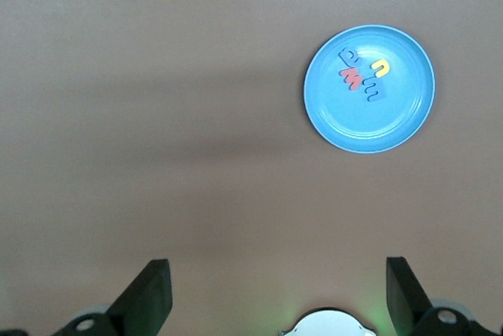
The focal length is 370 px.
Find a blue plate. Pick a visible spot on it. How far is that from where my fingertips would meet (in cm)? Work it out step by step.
Where the fingertips would meet: pixel (279, 263), depth ≈ 16.4 cm
Blue plate: pixel (370, 86), depth ≈ 56.7 cm
Forward = object depth − fingertip depth = 56.7 − 16.4 = 40.3 cm
Right of the fingertips ≈ 11.4 cm
Down from the fingertips ≈ -12.7 cm
Total distance = √(forward² + right² + down²) = √(40.3² + 11.4² + (-12.7)²) = 43.8 cm
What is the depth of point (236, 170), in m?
0.617
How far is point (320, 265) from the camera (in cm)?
67.1
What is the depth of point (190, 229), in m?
0.650
